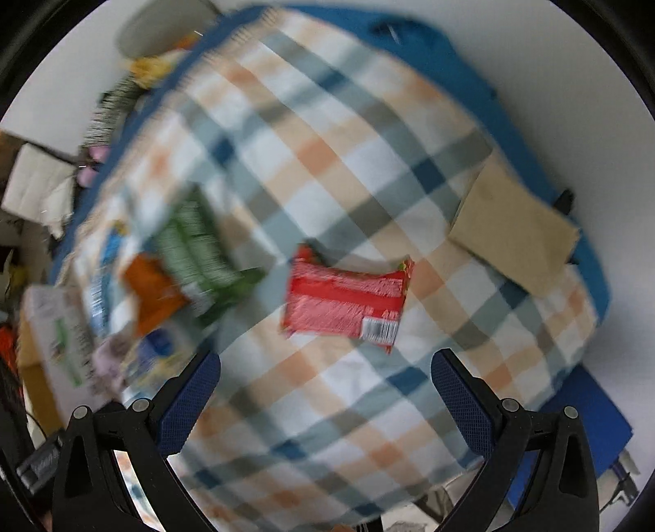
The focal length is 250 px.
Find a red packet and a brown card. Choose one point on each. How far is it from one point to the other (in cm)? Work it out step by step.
Red packet: pixel (348, 299), depth ≈ 19.9 cm
Brown card: pixel (516, 237), depth ≈ 18.4 cm
Difference in the image plane ≈ 16.9 cm
Depth difference = 19.9 - 18.4 = 1.5 cm
Total distance = √(difference in the image plane² + depth difference²) = √(16.9² + 1.5²) = 17.0 cm
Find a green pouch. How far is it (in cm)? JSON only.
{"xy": [192, 250], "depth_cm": 19.8}
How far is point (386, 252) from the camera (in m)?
0.21
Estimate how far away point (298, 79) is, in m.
0.21
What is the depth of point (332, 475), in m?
0.21
